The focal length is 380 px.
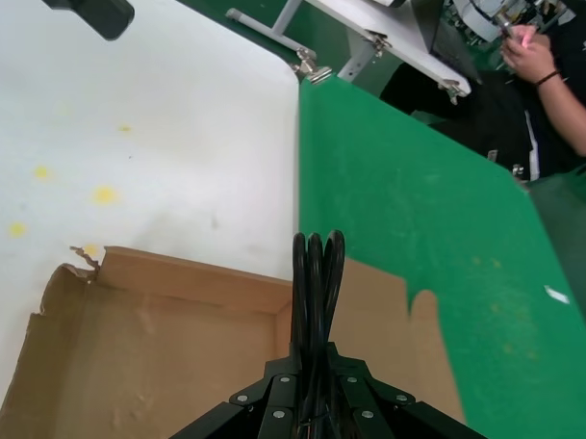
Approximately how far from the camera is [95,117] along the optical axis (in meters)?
0.395

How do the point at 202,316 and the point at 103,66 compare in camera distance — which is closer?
the point at 202,316

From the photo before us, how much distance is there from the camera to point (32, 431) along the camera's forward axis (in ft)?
0.759

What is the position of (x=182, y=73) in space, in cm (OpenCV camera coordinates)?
(-14.6, -19.2, 49.8)

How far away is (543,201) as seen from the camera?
2.636m

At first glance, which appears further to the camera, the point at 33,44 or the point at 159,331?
the point at 33,44

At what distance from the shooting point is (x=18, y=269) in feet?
0.954

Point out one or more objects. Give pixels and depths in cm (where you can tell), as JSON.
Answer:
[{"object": "cord", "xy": [316, 276]}, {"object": "box floor", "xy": [158, 369], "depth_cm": 29.9}]

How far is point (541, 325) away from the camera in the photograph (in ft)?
1.952

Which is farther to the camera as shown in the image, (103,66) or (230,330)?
(103,66)

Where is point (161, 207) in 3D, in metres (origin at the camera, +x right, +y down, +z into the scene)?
(-0.133, -0.012, 0.380)

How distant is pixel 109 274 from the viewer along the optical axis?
0.294 m

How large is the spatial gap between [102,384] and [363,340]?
232 mm

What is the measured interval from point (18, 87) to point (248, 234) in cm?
26.9

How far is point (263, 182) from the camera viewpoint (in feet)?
1.538

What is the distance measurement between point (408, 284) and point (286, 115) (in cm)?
29.9

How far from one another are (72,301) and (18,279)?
49mm

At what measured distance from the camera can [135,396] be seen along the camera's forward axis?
0.282 m
